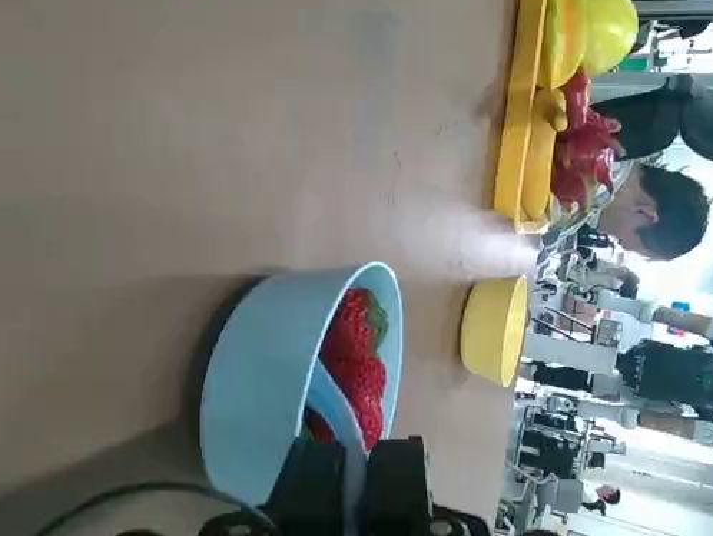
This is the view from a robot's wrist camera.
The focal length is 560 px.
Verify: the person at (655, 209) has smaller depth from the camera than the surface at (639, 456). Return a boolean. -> true
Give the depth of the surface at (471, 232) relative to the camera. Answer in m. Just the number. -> 0.538
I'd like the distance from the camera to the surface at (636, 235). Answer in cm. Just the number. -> 119.4
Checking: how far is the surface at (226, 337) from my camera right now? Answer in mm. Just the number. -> 199
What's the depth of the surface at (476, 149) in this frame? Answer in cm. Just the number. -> 51.2
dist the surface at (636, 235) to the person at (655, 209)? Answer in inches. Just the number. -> 2.8
